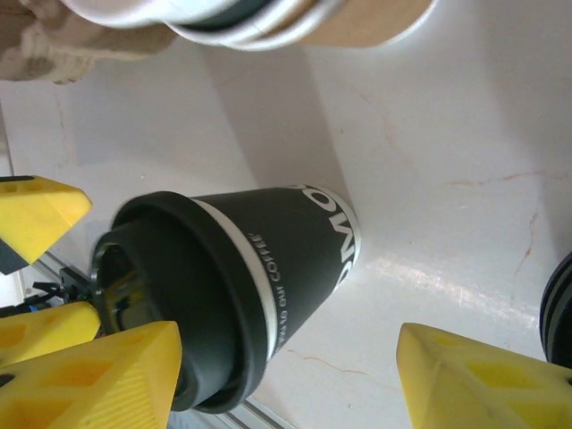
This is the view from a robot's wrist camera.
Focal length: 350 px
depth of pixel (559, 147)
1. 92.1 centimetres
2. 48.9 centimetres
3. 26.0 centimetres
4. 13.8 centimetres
4.

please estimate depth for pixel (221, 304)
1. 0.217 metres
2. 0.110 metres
2.

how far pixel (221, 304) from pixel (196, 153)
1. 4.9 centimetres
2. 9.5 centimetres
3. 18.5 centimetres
3.

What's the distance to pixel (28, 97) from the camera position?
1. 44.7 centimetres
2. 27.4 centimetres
1.

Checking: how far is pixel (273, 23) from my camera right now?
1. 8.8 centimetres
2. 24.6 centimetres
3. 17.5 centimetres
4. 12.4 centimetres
1.

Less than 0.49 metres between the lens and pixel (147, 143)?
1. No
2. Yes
2.

